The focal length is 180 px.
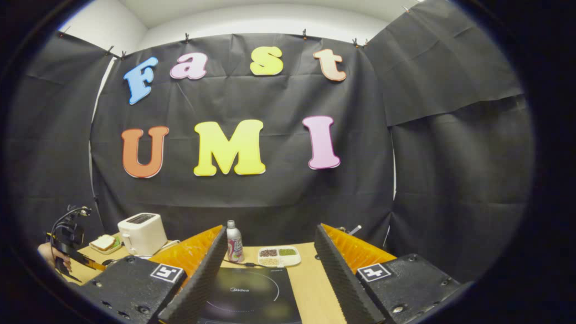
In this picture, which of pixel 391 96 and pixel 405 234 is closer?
pixel 405 234

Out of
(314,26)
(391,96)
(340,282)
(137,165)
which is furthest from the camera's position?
(314,26)

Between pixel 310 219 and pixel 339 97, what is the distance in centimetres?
75.7

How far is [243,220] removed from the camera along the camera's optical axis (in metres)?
0.82

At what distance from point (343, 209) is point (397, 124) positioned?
607mm

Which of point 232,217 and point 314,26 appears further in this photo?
point 314,26

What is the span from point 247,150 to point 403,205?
35.96 inches

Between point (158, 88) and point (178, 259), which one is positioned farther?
point (158, 88)

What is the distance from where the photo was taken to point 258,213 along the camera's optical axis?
834 millimetres

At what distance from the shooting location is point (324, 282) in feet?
1.35

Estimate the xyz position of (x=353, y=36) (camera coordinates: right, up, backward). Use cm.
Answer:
(59.6, 118.0, -105.4)

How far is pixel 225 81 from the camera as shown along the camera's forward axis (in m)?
0.88

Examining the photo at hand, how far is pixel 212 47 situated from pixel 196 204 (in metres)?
1.13

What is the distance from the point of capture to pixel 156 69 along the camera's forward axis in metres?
0.76

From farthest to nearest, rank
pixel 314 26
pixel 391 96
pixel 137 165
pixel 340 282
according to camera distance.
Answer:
pixel 314 26 > pixel 391 96 > pixel 137 165 > pixel 340 282

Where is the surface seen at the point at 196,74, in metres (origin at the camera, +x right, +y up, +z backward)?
(-0.534, 0.599, -0.843)

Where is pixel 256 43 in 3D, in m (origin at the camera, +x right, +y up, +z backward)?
(-0.183, 0.900, -0.930)

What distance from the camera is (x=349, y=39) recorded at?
1.04 metres

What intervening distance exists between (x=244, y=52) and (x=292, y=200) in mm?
1039

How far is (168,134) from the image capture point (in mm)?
780

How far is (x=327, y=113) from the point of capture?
2.987 ft

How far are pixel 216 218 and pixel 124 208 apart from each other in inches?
21.83

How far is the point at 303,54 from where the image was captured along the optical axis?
95.8 cm
